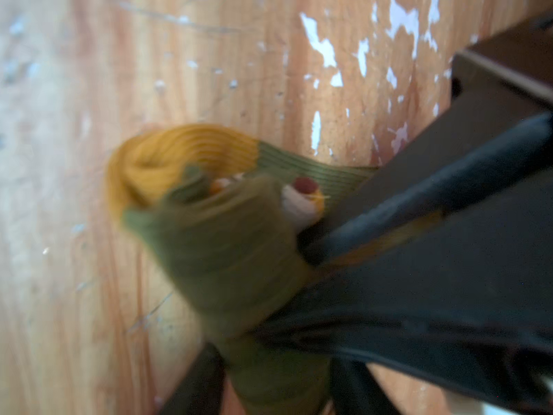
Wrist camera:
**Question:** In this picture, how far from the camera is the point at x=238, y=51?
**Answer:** 8 cm

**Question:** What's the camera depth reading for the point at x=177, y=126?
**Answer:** 8 cm

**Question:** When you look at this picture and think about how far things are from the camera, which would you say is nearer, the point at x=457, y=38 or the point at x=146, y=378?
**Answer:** The point at x=146, y=378

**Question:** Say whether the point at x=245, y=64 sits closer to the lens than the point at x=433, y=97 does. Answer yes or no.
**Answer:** Yes

